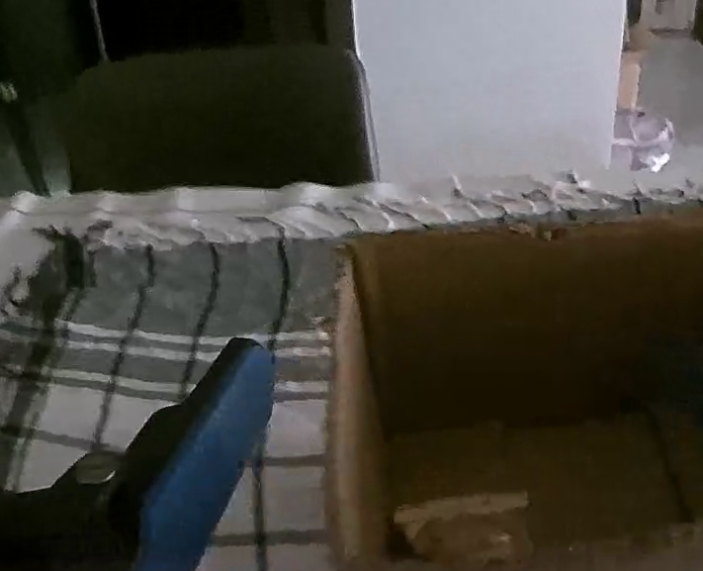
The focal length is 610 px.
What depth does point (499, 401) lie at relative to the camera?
1.050ft

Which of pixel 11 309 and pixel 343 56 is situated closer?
pixel 11 309

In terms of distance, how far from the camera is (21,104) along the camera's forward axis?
5.079 feet

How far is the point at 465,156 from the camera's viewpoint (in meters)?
1.39

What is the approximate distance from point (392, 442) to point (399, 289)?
4.44 inches

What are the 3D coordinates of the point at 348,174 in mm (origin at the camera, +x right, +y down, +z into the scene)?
(-4, -111, 612)

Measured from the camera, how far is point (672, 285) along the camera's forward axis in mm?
261

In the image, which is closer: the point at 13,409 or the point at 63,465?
the point at 63,465

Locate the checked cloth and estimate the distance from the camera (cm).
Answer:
[144, 302], 48.0 cm

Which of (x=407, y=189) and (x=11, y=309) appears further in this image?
(x=407, y=189)

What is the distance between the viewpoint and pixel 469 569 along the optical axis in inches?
5.84

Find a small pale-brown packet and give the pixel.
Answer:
(461, 529)

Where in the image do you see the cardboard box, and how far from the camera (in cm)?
[589, 401], 32.0 cm

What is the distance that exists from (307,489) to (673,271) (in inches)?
9.06

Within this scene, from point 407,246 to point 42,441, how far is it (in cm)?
30.2

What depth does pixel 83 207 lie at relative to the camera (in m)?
0.60

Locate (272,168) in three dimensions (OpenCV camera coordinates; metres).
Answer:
(-0.084, -0.119, 0.626)

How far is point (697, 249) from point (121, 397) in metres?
0.37

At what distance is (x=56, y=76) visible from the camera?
1.48m

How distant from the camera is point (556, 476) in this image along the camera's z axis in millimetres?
309
